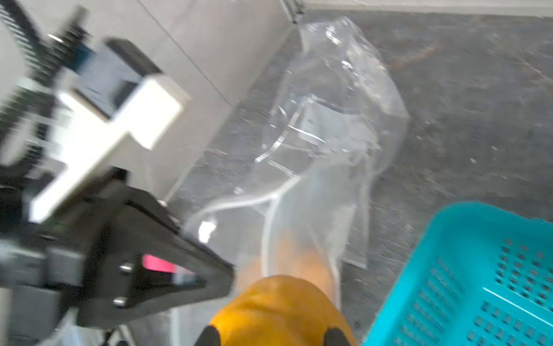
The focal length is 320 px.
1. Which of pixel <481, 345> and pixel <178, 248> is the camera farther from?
Pixel <481, 345>.
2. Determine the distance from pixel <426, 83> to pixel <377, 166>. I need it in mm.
Around 146 mm.
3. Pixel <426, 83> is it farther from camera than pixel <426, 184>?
Yes.
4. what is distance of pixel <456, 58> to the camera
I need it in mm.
Around 457 mm.
